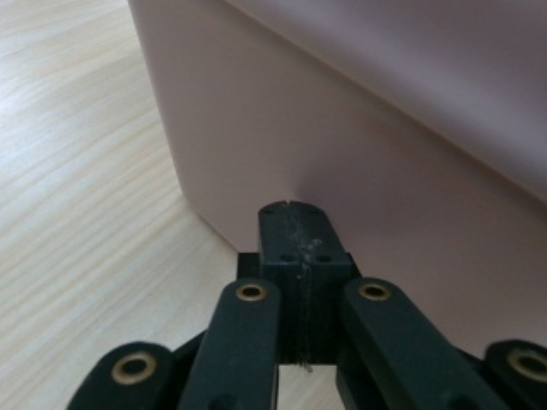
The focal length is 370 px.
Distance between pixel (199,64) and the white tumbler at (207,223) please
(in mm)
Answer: I can't find the white tumbler in this picture.
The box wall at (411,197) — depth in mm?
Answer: By my estimate, the box wall at (411,197) is 77 mm from the camera.
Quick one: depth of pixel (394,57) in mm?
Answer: The z-distance from the camera to pixel (394,57) is 62 mm.
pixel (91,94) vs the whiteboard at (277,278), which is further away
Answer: There isn't a whiteboard in this view.
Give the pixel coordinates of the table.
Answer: (26,212)
